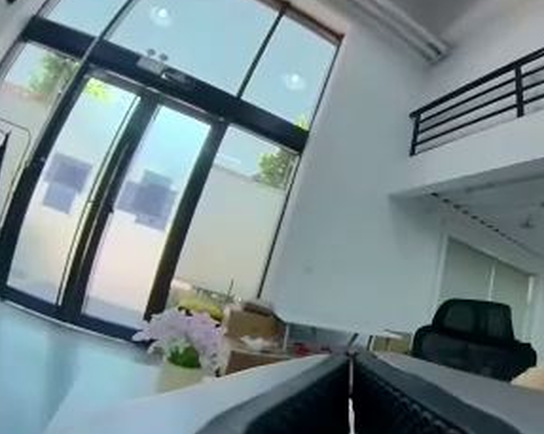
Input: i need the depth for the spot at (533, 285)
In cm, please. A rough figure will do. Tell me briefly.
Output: Seen from the camera, the spot at (533, 285) lies at a depth of 416 centimetres.
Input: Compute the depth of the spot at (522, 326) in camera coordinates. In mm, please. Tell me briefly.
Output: The range from the camera to the spot at (522, 326) is 3936 millimetres.
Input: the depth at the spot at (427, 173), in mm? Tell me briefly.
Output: The estimated depth of the spot at (427, 173) from the camera is 2712 millimetres.
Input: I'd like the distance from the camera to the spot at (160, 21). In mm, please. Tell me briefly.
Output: Seen from the camera, the spot at (160, 21) lies at a depth of 2924 millimetres.
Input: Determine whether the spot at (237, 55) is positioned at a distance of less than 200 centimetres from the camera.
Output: No.
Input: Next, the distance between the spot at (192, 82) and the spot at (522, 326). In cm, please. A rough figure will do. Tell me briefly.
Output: Measured point to point, the spot at (192, 82) and the spot at (522, 326) are 669 centimetres apart.
